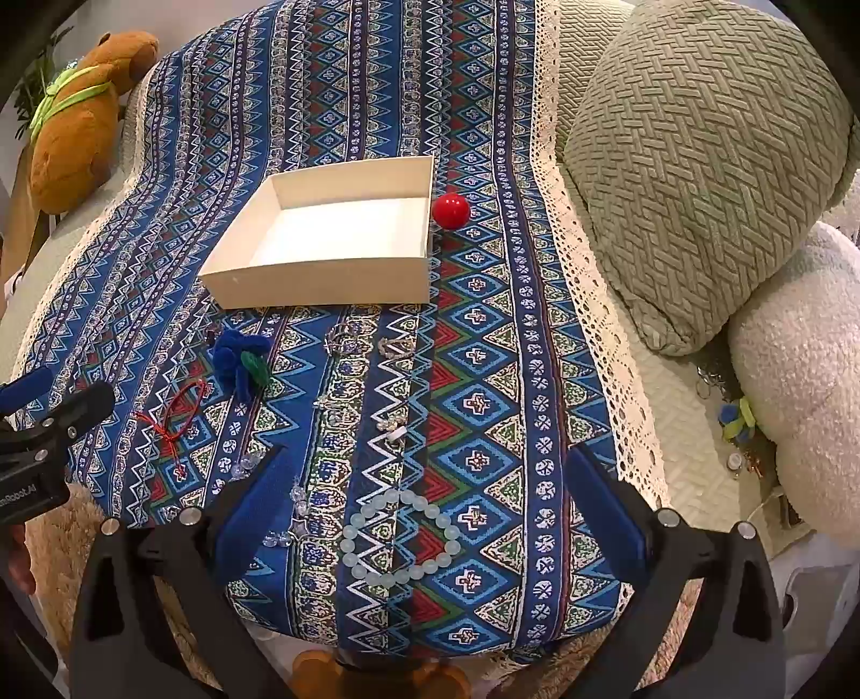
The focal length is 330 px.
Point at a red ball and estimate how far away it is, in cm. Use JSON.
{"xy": [452, 212], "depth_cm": 26.3}
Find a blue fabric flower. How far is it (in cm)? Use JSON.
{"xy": [234, 377], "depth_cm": 20.4}
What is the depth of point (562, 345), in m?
0.228
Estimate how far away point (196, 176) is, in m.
0.399
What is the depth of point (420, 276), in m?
0.228
